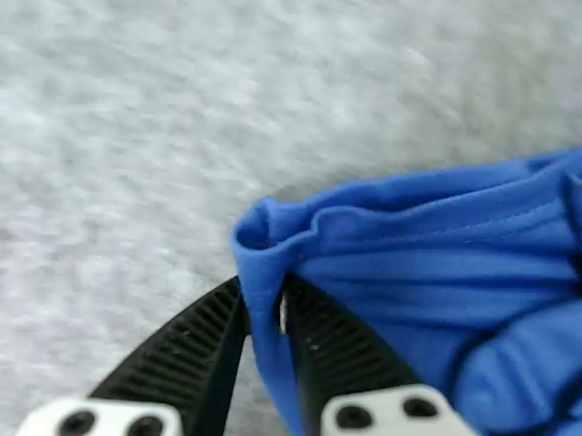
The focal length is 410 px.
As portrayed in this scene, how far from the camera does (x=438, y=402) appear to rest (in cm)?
7.5

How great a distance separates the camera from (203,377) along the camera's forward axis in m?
0.09

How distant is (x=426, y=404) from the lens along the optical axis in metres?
0.08

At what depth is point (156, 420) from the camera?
0.243 feet

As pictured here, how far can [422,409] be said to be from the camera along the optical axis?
3.01 inches

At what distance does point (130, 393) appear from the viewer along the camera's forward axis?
8.3 centimetres

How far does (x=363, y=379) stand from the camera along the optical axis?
0.279ft

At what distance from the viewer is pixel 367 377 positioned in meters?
0.09

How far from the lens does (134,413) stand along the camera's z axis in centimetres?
7.4
